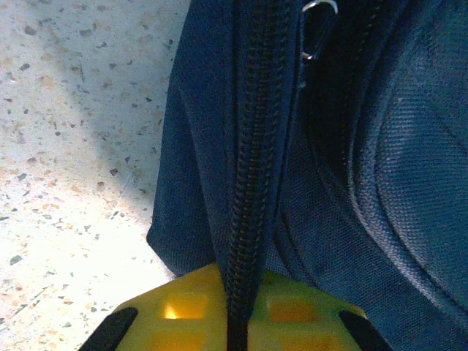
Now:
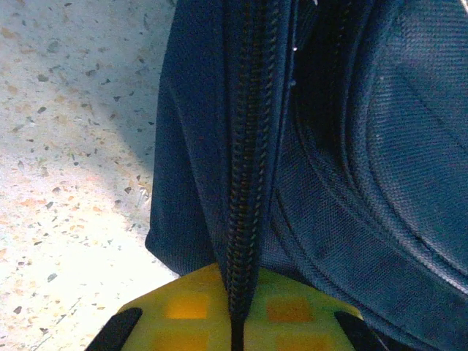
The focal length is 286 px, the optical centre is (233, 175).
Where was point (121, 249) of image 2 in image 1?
[99, 238]
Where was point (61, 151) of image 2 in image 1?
[43, 117]
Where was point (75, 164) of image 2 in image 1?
[57, 134]
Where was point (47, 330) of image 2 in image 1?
[4, 320]
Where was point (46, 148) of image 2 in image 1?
[25, 112]
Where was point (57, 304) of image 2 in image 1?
[18, 291]
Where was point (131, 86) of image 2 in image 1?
[130, 54]
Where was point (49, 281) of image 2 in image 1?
[12, 263]
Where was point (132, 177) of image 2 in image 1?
[120, 158]
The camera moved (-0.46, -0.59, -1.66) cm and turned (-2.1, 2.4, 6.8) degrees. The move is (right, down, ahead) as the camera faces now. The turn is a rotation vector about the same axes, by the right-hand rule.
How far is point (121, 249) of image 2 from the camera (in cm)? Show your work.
Match in image 1: (99, 238)
Lens distortion: small
With the camera's turn undone = (99, 238) rotated by (2.1, -2.4, -6.8) degrees = (93, 245)
Parallax in x = 93 - 121 = -28 px
Pixels from centre = 93 - 233 = -140 px
Depth = (focal length × move right - pixels from centre × move ahead) / parallax = (286 × (-0.46) - (-140) × (-1.66)) / (-28) = (-131.56 - 232.4) / (-28) = -363.96 / (-28) = 13.0 cm
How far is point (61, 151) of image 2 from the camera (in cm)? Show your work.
Match in image 1: (43, 117)
Lens distortion: small
With the camera's turn undone = (43, 117) rotated by (2.1, -2.4, -6.8) degrees = (17, 129)
Parallax in x = 17 - 61 = -44 px
Pixels from centre = 17 - 233 = -216 px
Depth = (focal length × move right - pixels from centre × move ahead) / parallax = (286 × (-0.46) - (-216) × (-1.66)) / (-44) = (-131.56 - 358.56) / (-44) = -490.12 / (-44) = 11.1 cm
